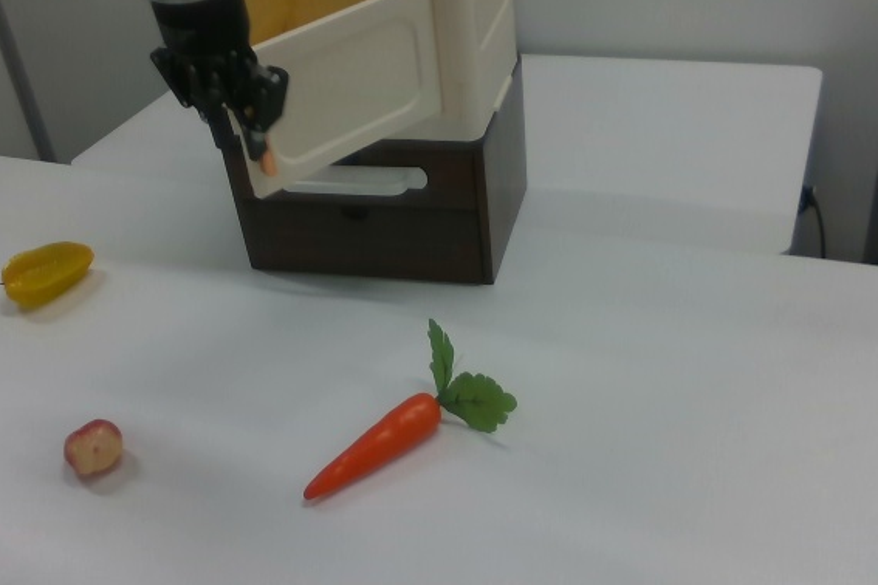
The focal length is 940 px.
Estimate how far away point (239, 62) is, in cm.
79.2
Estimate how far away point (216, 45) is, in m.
0.77
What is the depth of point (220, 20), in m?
0.76
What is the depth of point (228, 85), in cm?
81.3
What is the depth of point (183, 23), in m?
0.75
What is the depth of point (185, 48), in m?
0.77
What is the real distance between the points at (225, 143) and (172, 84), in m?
0.07
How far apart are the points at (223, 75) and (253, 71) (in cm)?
2.7
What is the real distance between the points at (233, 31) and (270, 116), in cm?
8.4
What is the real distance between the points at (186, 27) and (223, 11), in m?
0.03
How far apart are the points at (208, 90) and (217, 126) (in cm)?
4.6
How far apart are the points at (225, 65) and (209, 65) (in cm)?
1.9
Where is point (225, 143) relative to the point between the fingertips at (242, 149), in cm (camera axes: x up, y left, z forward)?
0.6, 1.7, 0.5
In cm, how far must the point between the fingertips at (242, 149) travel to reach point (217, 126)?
3.2
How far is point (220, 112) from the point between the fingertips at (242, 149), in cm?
4.1
